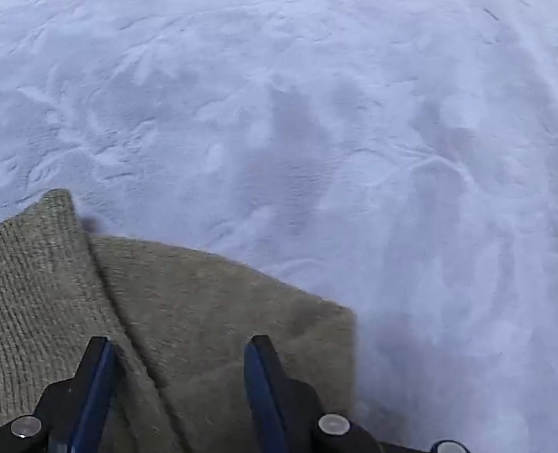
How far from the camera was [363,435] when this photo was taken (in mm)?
75

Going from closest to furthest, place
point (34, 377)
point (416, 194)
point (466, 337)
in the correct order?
point (34, 377) < point (466, 337) < point (416, 194)

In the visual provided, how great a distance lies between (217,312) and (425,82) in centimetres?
14.4

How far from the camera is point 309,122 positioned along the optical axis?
0.556ft

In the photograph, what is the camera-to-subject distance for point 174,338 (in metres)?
0.128

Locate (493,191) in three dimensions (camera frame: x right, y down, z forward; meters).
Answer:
(0.094, -0.015, 0.160)

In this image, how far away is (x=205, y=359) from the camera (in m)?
0.126

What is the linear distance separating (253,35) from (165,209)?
0.341 feet

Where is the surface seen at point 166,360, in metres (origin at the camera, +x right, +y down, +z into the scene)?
(-0.036, 0.044, 0.124)

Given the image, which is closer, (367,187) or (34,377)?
(34,377)

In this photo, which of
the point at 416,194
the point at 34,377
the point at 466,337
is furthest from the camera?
the point at 416,194

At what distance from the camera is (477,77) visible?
0.186 m

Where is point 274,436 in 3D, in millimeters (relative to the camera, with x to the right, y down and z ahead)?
(1, 44, 80)

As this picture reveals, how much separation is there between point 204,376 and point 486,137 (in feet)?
0.516

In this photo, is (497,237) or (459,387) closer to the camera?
(459,387)

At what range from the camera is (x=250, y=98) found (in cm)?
17.2

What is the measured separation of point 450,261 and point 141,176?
0.125 metres

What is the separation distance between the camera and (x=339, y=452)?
0.070 metres

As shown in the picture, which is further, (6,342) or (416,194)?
(416,194)

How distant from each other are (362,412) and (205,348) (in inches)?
2.34

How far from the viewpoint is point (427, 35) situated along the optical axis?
19.9 cm

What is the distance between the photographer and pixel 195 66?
0.178 m

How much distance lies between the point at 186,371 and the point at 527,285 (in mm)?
137
